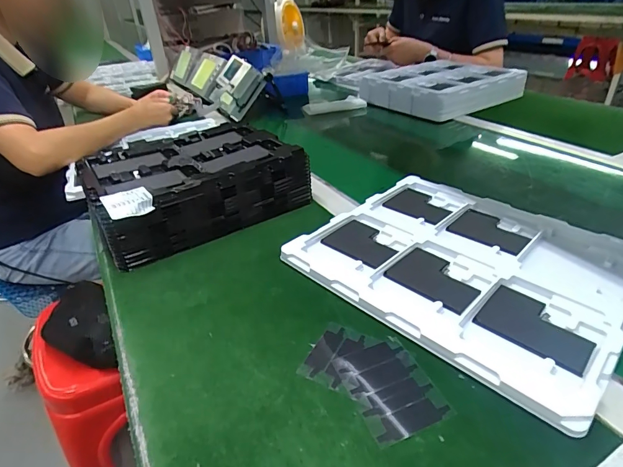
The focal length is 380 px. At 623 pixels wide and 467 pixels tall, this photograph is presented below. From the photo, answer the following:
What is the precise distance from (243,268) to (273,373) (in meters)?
0.16

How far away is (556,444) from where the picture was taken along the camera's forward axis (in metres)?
0.27

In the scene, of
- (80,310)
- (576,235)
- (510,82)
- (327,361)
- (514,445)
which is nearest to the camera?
(514,445)

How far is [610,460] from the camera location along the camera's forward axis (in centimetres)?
25.8

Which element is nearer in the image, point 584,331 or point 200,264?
point 584,331

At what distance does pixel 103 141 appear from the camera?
848mm

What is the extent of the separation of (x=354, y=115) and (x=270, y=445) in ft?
3.15

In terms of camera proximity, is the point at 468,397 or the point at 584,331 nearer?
the point at 468,397

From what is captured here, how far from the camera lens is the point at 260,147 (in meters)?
0.59

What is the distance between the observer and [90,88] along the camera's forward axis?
3.283 feet

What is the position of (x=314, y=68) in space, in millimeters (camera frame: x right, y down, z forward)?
(9, -557, 1291)

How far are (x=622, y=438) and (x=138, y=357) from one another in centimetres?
38.6

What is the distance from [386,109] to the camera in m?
1.01

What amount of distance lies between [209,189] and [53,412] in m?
0.49

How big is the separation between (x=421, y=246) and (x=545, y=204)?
0.755ft

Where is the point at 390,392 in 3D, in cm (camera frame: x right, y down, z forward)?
(6.4, 12.8, 30.9)

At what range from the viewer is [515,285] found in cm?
39.2

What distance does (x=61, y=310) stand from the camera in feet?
2.32

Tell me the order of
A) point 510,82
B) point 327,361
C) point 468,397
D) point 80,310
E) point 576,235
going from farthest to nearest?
point 510,82 → point 80,310 → point 576,235 → point 327,361 → point 468,397

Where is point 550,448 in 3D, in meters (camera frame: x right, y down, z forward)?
(0.166, 0.149, 0.267)

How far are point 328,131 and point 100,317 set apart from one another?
0.77 m

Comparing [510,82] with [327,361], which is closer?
[327,361]

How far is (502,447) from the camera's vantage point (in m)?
0.27
